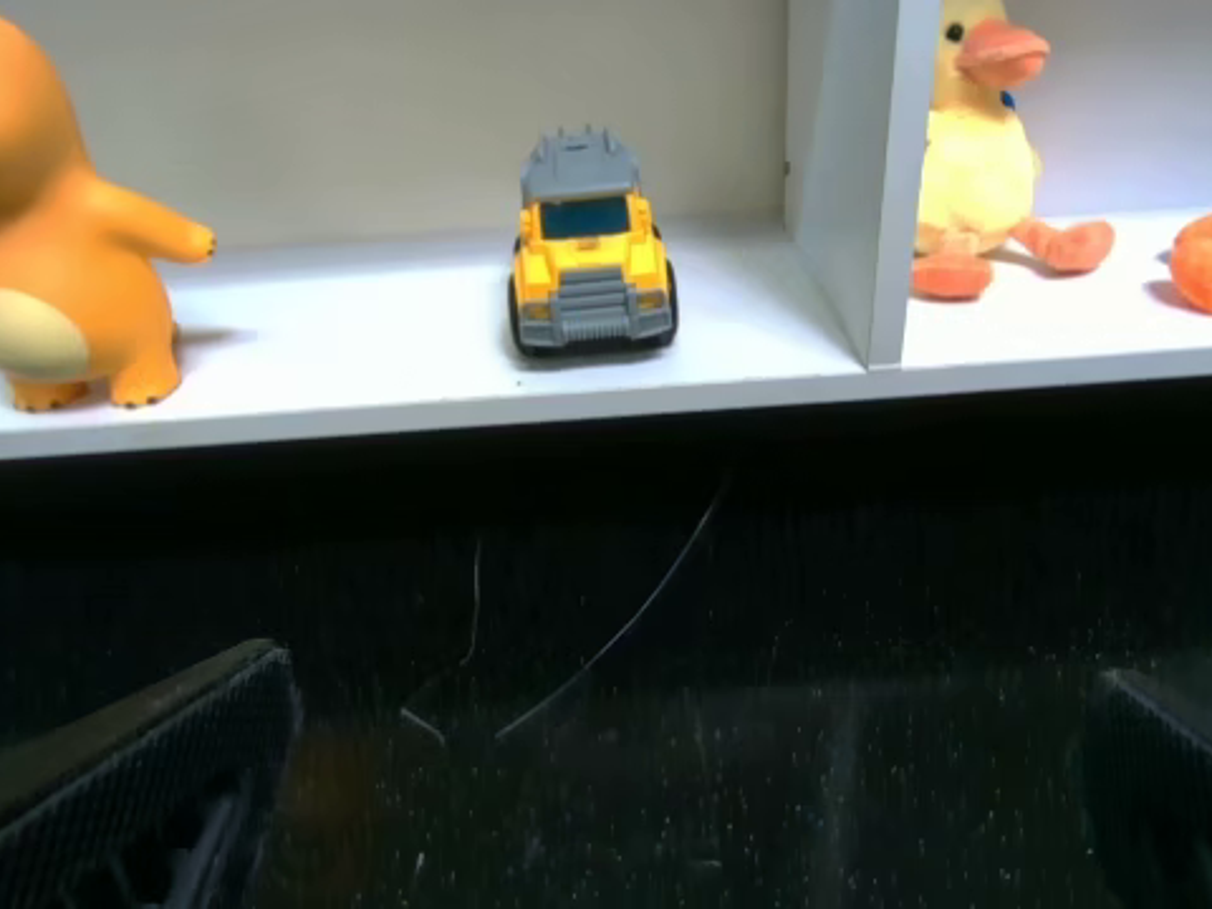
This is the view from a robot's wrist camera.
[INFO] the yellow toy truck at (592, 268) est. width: 5.5 centimeters
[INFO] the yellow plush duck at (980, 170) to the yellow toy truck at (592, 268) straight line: 16.9 centimeters
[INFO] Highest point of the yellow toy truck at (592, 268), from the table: 16.1 centimeters
